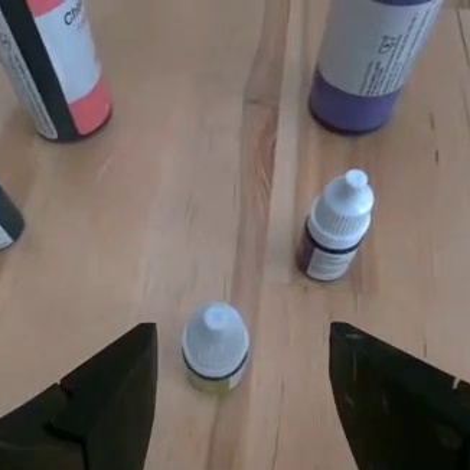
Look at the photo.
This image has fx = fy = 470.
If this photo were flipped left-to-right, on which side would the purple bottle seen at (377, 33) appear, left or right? left
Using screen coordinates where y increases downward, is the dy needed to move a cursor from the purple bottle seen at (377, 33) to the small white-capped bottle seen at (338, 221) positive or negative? positive
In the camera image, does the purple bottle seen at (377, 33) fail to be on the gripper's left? yes
